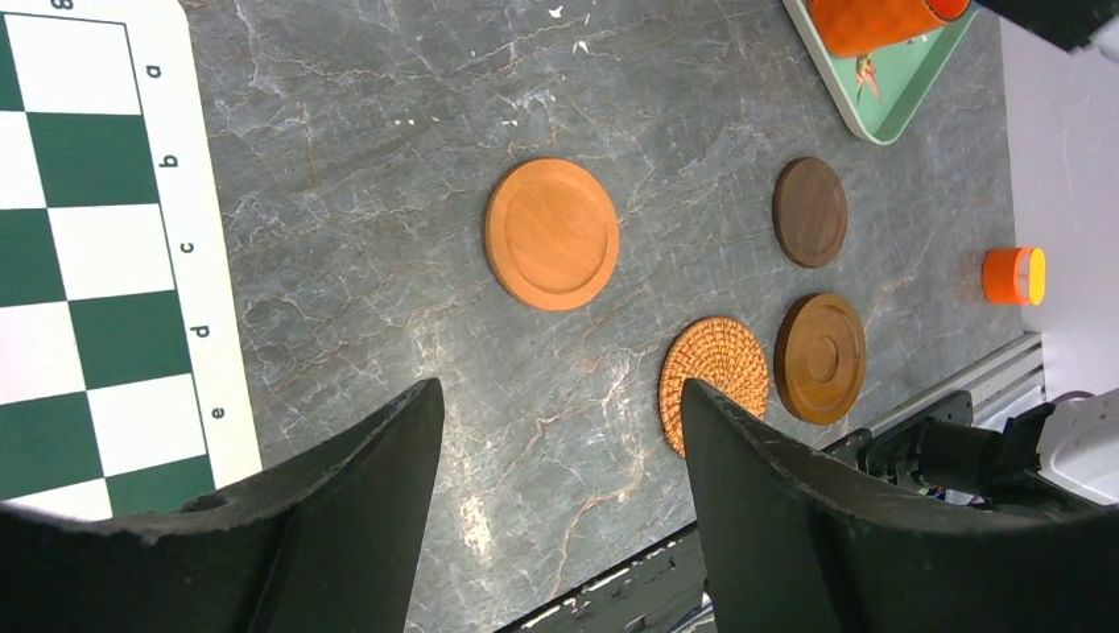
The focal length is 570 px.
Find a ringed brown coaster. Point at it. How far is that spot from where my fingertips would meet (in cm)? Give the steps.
Where the fingertips would meet: pixel (560, 389), depth ≈ 14.9 cm
Ringed brown coaster: pixel (553, 234), depth ≈ 33.8 cm
Forward = object depth − fingertip depth = 33.8 − 14.9 = 18.9 cm
Right of the fingertips ≈ -0.7 cm
Down from the fingertips ≈ -6.9 cm
Straight-line distance = √(forward² + right² + down²) = √(18.9² + (-0.7)² + (-6.9)²) = 20.1 cm
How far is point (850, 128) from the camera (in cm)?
49.2
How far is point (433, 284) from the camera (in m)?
0.31
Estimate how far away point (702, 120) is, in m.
0.41
